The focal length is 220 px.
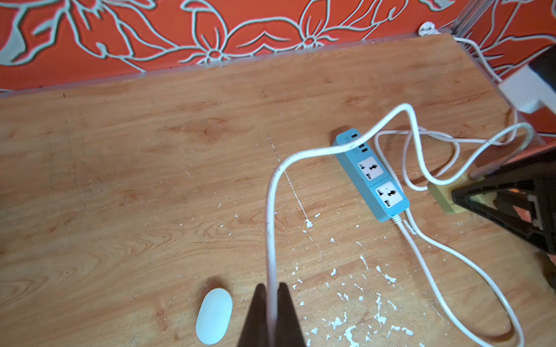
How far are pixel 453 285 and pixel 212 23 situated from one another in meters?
0.608

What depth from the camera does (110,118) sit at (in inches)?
15.85

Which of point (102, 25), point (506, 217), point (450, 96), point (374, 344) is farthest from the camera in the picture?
point (450, 96)

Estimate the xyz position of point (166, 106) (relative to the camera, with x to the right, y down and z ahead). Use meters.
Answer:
(-0.223, -0.125, 0.424)

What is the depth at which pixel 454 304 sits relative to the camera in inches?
13.40

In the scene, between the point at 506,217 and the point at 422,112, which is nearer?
the point at 506,217

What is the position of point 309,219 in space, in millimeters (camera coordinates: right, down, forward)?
(53, 72, 368)

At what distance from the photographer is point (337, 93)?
0.484 metres

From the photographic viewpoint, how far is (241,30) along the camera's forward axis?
1.519 feet

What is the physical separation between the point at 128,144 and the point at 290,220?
31.9cm

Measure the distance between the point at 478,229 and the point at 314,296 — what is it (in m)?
0.314

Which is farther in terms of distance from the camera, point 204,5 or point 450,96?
point 450,96

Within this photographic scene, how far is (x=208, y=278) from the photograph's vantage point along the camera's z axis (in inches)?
12.53

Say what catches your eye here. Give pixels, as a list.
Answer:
- white cable (269,218)

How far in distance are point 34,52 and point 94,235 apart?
1.062 feet

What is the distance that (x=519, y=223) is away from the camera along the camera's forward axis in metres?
0.209

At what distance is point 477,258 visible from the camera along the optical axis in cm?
37.2

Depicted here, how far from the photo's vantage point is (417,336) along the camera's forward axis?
319 millimetres
